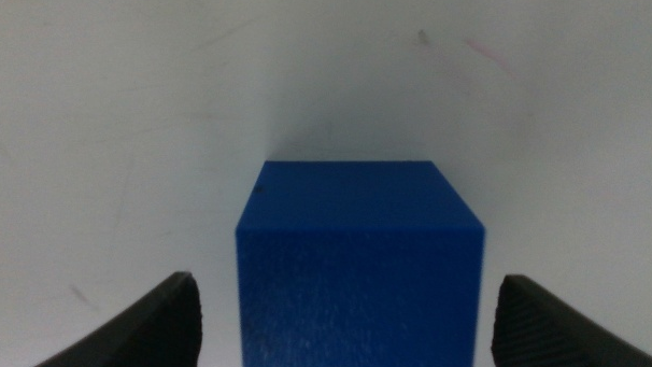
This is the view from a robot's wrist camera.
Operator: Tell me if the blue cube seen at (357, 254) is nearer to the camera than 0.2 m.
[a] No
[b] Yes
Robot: [b] Yes
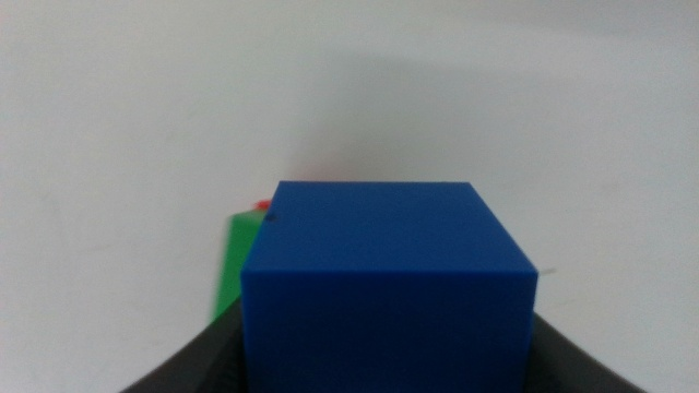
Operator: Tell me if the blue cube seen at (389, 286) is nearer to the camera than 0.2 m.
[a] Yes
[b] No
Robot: [a] Yes
